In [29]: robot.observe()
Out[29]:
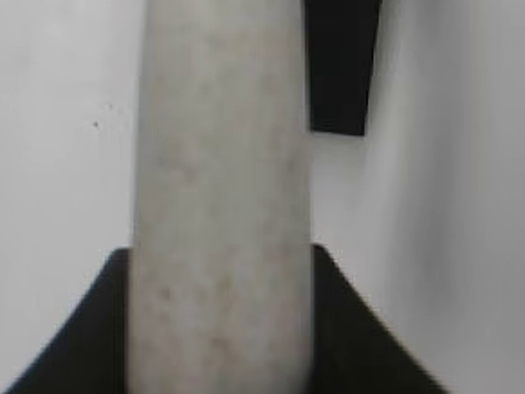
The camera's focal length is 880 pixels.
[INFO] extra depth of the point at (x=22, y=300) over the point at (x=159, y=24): 252 millimeters.
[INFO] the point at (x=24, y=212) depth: 333 millimeters.
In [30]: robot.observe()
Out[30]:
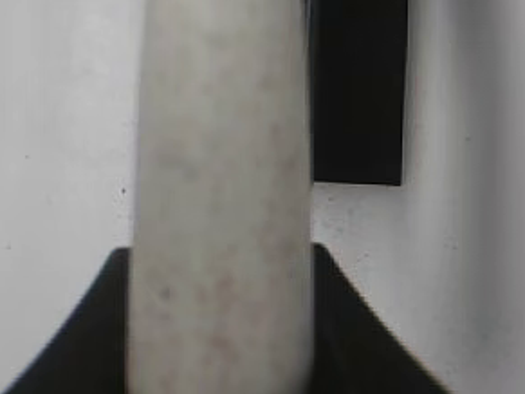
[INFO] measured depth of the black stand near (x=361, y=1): 304 millimeters.
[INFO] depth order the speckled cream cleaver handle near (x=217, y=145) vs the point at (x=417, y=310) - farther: The point at (x=417, y=310).
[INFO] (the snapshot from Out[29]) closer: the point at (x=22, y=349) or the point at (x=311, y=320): The point at (x=311, y=320).
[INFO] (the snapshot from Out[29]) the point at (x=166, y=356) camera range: 86 millimeters.
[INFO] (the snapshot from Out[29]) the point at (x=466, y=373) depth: 338 millimeters.
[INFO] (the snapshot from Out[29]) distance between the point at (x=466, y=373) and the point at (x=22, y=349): 167 millimeters.
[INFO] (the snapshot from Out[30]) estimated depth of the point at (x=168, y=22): 85 millimeters.
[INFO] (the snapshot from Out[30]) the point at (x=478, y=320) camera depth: 316 millimeters.
